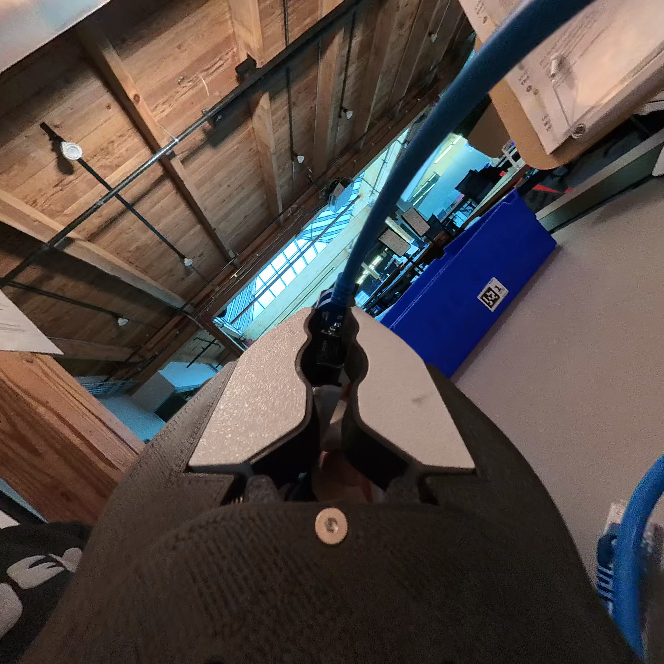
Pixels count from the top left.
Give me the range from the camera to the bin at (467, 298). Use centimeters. about 37.8 centimeters
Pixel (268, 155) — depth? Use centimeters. about 387.9 centimeters
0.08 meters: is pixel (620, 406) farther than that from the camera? yes
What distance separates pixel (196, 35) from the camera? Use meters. about 2.375 meters
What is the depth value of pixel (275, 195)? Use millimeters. about 4737 millimeters
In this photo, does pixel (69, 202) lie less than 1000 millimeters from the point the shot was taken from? no
